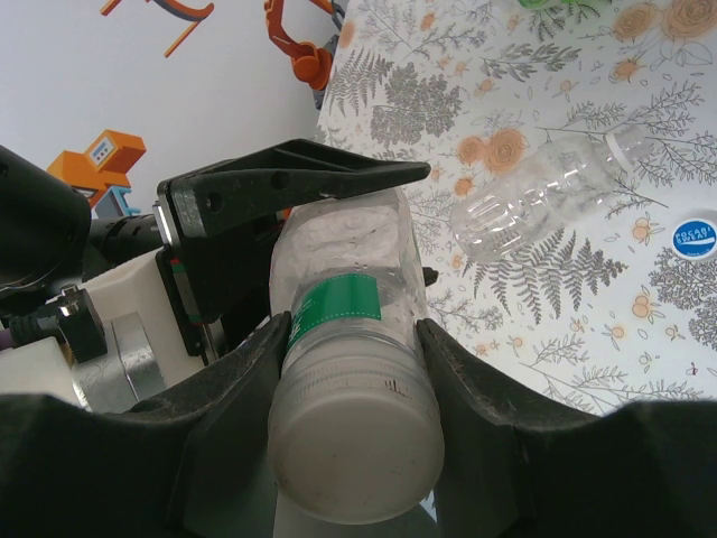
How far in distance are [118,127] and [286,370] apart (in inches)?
25.05

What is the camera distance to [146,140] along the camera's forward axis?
639 millimetres

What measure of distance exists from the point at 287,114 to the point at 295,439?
732mm

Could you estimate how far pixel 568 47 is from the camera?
393 mm

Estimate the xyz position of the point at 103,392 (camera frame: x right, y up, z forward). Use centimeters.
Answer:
(-7.6, -3.7, 13.0)

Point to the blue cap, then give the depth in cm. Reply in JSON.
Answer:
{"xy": [695, 232], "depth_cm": 29.9}

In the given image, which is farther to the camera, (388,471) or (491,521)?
(388,471)

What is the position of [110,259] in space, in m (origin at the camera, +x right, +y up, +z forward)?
(-0.128, 0.004, 0.224)

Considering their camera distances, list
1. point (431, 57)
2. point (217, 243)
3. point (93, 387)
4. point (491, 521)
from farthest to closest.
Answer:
1. point (431, 57)
2. point (217, 243)
3. point (93, 387)
4. point (491, 521)

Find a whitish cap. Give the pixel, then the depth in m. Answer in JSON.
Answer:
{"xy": [353, 432], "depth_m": 0.095}

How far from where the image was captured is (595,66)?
373mm

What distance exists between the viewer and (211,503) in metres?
0.07

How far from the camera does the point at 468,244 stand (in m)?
0.46

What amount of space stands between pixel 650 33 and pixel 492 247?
0.21m

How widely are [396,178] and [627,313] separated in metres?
0.24

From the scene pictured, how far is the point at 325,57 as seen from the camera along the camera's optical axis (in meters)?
0.76

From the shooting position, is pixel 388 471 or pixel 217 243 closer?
pixel 388 471

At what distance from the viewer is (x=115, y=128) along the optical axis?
0.61 metres

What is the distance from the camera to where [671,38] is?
330 mm
